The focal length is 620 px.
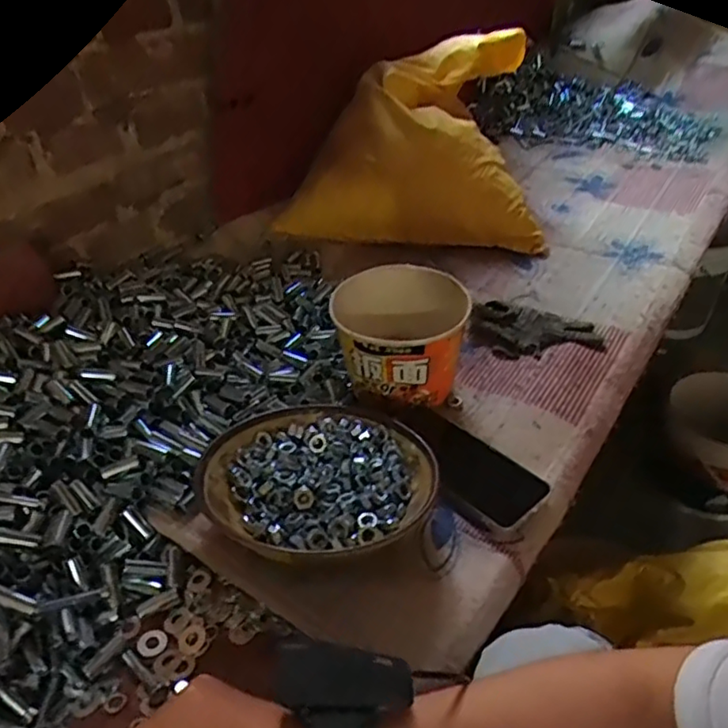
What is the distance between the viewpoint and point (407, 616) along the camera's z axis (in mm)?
458

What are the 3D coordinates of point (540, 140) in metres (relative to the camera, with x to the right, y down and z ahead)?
(0.391, -0.495, 1.373)

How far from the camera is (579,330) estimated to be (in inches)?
29.64

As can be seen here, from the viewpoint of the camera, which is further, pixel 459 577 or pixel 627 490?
pixel 627 490

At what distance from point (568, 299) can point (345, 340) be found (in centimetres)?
38.5

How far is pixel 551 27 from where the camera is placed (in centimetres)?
155.1

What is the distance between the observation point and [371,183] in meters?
0.961

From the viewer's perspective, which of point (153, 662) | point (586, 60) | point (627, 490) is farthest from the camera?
point (586, 60)

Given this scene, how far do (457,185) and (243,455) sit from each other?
54.1 cm

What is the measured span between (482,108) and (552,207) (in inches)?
18.59

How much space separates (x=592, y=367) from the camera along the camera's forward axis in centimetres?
71.2

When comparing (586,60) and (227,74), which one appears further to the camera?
(586,60)

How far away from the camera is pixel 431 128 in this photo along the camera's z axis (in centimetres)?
89.4

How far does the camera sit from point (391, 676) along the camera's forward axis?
1.076 ft

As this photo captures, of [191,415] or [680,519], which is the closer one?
[191,415]

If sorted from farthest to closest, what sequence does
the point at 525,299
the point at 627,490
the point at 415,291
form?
the point at 627,490
the point at 525,299
the point at 415,291

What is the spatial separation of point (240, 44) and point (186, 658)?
749 mm

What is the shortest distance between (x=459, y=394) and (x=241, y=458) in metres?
0.258

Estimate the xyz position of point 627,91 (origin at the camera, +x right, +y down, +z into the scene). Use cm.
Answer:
(68.0, -70.2, 159.7)

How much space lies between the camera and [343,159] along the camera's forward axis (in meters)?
0.957

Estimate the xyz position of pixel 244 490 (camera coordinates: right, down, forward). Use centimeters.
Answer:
(-10.1, 10.6, 52.1)

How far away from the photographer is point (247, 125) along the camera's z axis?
0.909 m

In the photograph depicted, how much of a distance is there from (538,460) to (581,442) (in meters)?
0.054
